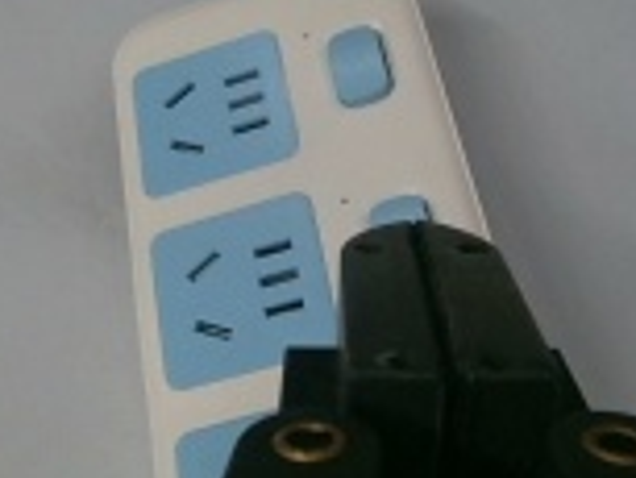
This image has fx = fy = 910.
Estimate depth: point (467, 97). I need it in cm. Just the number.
21.3
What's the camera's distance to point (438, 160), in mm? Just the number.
176
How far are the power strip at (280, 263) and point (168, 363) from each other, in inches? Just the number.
1.1
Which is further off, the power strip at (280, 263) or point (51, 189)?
point (51, 189)
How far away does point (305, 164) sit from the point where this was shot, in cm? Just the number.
18.2
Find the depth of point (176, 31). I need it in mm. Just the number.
205
